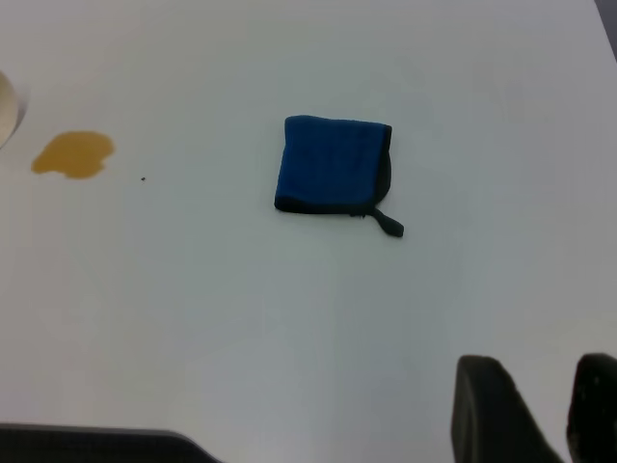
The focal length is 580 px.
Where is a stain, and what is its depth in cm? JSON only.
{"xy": [75, 154], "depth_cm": 60.1}
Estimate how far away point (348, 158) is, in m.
0.58
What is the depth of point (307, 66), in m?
0.67
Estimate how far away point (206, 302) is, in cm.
51.4
